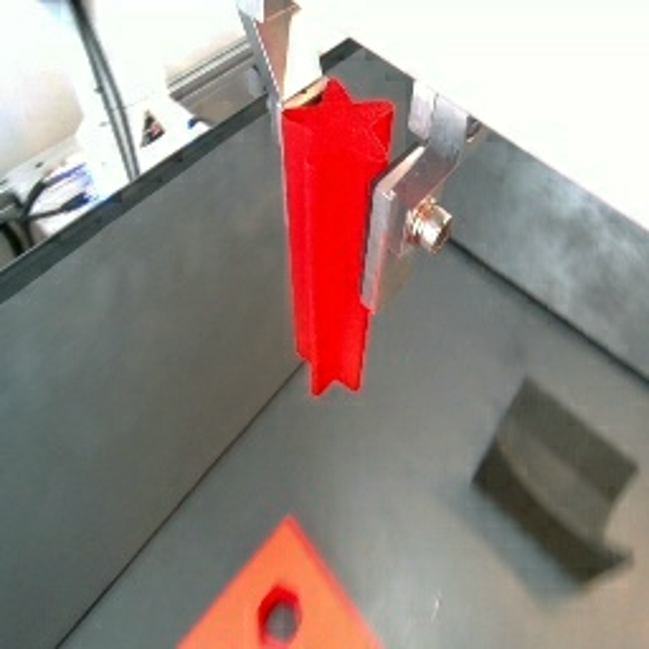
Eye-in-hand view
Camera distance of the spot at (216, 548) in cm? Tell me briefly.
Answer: 38.9 centimetres from the camera.
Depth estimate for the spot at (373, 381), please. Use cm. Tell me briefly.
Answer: Estimated at 47.9 centimetres.
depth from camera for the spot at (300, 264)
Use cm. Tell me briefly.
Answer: Somewhere near 15.4 centimetres.
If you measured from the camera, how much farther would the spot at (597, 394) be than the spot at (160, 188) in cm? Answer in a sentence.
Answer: My estimate is 7.7 centimetres.
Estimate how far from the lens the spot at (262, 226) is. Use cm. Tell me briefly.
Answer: About 45.2 centimetres.
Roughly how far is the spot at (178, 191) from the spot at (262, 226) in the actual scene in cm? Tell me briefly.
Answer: Best guess: 9.5 centimetres.
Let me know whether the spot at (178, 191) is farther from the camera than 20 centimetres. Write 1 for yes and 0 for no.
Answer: 1
